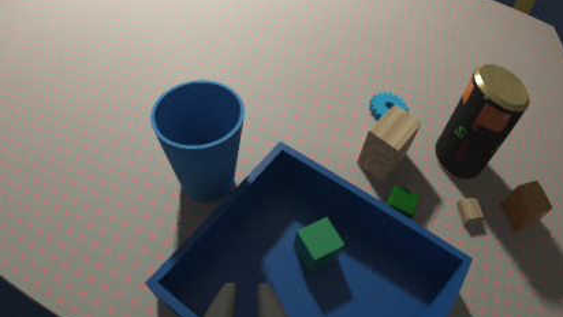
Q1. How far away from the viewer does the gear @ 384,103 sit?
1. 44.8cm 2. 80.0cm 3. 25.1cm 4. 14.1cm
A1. 1. 44.8cm

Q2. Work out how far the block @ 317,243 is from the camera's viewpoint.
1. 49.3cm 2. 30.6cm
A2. 2. 30.6cm

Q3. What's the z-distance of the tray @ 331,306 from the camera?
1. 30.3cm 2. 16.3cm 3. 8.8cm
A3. 1. 30.3cm

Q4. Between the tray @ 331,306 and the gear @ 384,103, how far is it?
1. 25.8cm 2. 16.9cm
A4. 1. 25.8cm

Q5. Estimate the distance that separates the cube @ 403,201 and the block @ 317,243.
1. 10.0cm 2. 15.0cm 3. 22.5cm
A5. 1. 10.0cm

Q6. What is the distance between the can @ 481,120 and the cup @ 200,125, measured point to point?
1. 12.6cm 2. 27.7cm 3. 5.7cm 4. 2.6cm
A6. 2. 27.7cm

